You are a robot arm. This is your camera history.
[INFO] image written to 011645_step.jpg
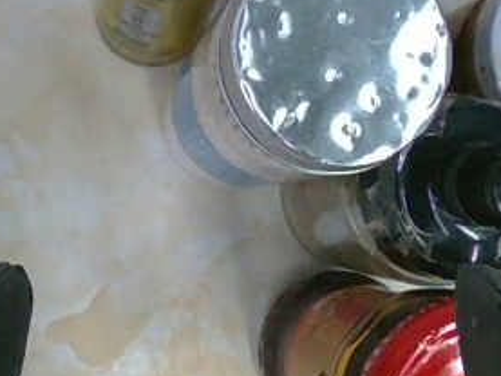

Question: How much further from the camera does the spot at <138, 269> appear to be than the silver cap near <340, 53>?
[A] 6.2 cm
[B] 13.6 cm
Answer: B

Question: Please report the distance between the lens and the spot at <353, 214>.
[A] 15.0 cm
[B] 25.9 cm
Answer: B

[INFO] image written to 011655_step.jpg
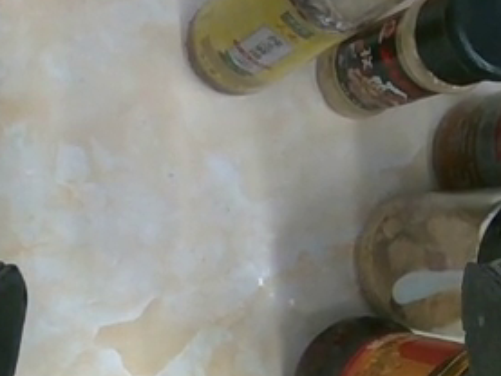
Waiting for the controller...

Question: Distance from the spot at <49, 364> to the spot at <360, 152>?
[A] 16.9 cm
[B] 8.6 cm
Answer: A

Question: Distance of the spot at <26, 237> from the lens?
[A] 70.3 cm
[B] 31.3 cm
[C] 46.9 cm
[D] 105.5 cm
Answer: B

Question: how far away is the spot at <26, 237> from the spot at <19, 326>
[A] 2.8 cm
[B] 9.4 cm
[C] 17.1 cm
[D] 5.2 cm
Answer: C

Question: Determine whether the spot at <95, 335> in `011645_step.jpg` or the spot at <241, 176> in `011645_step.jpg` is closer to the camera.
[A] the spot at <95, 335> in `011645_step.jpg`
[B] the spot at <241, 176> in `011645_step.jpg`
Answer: B

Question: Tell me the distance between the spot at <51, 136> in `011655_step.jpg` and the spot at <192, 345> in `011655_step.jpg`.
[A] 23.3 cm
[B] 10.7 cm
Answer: B

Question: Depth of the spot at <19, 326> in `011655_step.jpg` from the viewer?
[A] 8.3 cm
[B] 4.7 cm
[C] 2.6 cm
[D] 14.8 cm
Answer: D

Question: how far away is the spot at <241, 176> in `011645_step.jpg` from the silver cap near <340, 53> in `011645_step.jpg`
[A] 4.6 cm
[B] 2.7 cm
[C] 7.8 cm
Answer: C

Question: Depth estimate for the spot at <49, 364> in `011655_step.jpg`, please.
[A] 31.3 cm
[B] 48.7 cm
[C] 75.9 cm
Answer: A

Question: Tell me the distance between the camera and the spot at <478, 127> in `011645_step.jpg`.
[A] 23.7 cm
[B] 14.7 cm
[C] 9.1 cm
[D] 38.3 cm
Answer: A

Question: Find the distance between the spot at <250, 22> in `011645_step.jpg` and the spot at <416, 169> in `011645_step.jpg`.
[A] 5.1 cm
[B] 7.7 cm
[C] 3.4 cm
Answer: B

